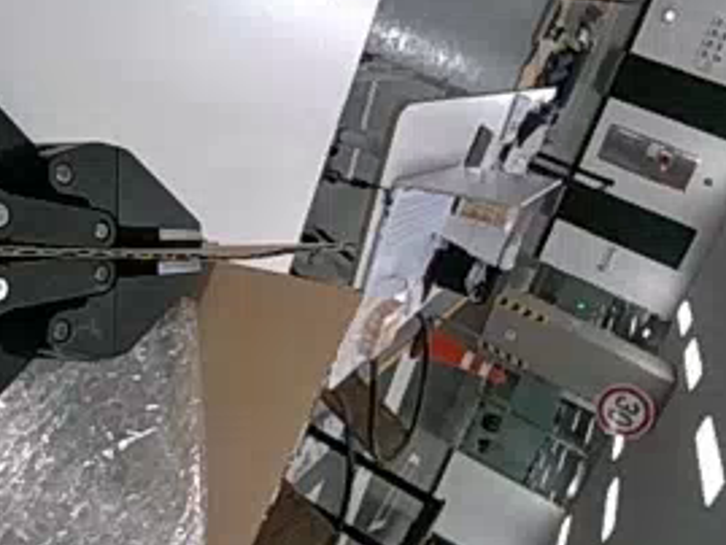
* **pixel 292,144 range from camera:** 1.6 ft.
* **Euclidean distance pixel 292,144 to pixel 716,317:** 25.2 ft.
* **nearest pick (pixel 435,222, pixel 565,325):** Pixel 435,222.
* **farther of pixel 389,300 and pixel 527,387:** Pixel 527,387.
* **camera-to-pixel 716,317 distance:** 22.1 ft.
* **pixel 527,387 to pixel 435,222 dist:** 33.0 ft.
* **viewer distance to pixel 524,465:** 35.3 ft.
